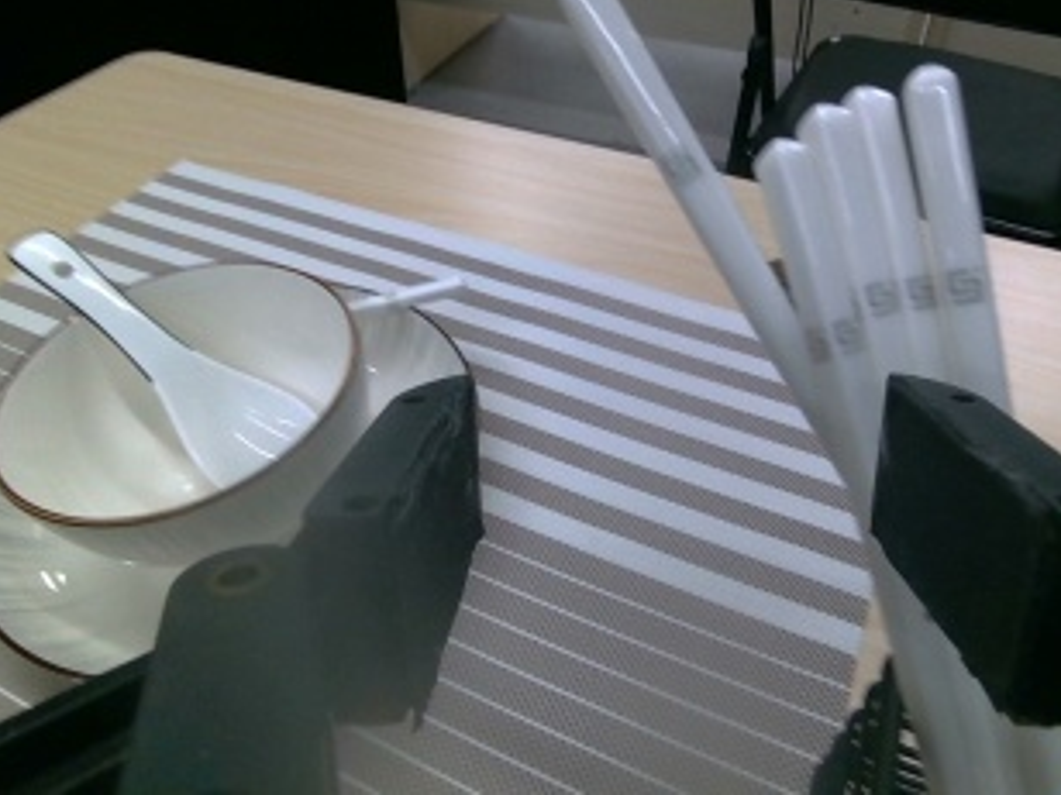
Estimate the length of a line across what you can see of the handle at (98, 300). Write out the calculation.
Actual span ~ 6.5 cm
Edge pixels: (25, 239), (170, 360)
Span in the image = sqrt((170 - 25)**2 + (360 - 239)**2) = 189 px
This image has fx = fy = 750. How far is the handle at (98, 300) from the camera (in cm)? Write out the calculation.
Distance = focal length * actual span / span in the image = 750 * 6.5 / 189 = 25.8 cm
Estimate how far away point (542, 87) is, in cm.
191.9
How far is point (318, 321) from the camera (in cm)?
27.7
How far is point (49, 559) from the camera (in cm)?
26.4
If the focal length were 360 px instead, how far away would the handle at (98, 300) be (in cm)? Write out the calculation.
Distance = focal length * actual span / span in the image = 360 * 6.5 / 189 = 12.4 cm
